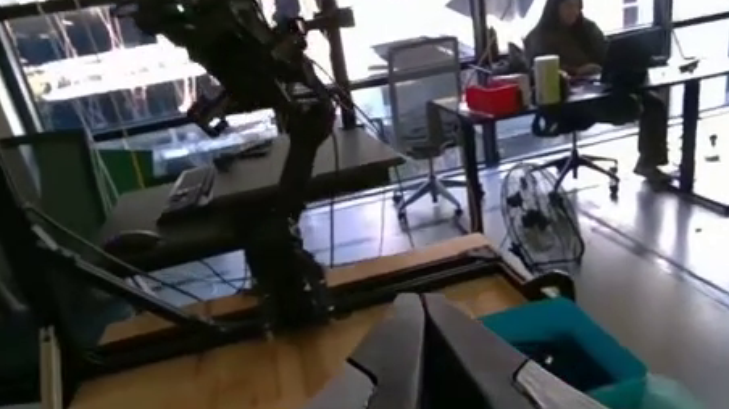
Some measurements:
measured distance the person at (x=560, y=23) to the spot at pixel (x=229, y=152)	266 cm
